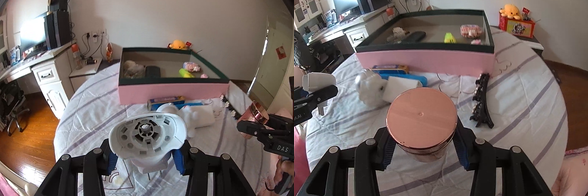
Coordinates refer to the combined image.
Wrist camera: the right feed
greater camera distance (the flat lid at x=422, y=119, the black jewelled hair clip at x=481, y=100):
black jewelled hair clip
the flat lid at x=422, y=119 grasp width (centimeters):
5
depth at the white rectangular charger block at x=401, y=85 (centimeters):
19
